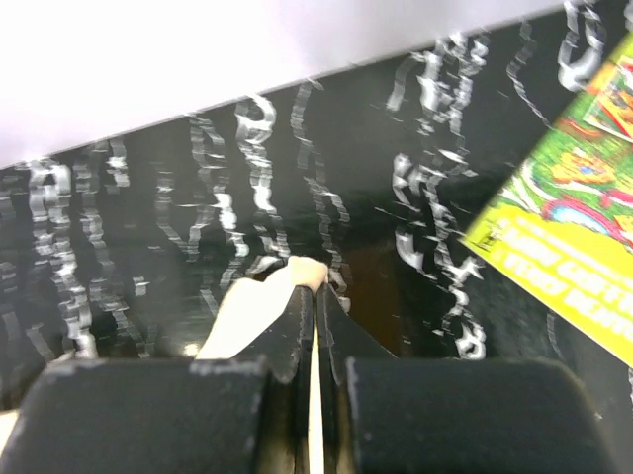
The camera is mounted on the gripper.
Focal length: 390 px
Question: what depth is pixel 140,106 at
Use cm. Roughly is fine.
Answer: Depth: 31 cm.

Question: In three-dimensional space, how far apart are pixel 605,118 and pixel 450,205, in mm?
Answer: Around 96 mm, point to point.

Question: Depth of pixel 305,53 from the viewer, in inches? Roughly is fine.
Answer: Close to 11 in.

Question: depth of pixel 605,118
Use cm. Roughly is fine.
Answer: Roughly 21 cm.

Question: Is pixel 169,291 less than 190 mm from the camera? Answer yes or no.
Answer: No.

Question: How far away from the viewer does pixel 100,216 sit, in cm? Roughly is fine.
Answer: 34 cm, roughly.

